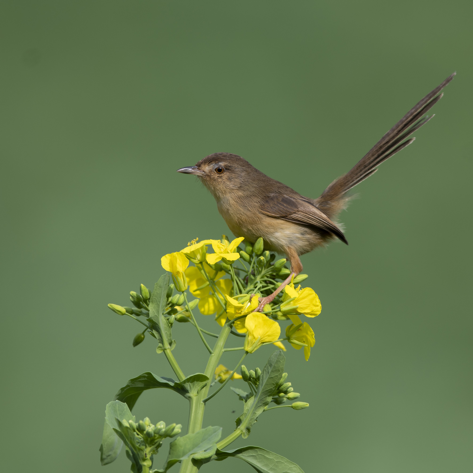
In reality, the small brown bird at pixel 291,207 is 0.05 m wide.
